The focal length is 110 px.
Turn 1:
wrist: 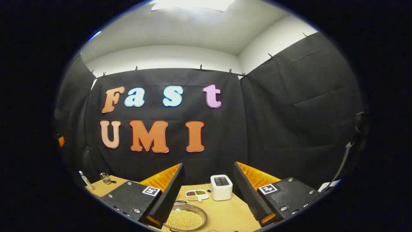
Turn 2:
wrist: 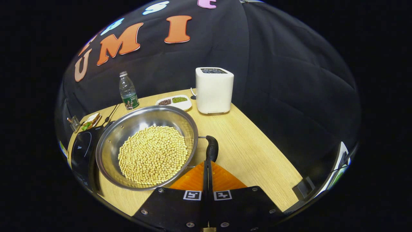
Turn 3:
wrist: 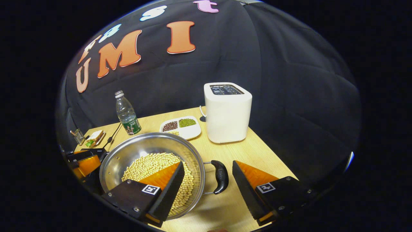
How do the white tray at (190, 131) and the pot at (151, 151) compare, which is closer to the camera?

The pot.

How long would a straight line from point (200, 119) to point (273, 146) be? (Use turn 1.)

66.5 centimeters.

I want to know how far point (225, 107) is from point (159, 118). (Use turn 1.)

63.6 centimeters.

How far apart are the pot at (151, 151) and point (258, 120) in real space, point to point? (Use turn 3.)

69.1 centimeters.

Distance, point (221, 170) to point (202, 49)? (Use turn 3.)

63.1 centimeters.

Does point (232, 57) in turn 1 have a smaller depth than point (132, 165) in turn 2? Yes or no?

No.

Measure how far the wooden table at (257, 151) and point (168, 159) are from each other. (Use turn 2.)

20.2 centimeters.

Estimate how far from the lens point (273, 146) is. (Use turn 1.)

65.4 centimeters.

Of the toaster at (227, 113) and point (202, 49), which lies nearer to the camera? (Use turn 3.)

The toaster at (227, 113).

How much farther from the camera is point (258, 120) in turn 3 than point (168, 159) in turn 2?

49.8 centimeters.

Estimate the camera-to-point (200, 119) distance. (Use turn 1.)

91.8 centimeters.

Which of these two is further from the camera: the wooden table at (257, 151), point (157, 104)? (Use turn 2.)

Point (157, 104).

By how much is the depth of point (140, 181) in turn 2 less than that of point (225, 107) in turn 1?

89.9 centimeters.

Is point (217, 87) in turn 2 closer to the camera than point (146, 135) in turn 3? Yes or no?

No.

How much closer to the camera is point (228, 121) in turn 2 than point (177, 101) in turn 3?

27.0 centimeters.

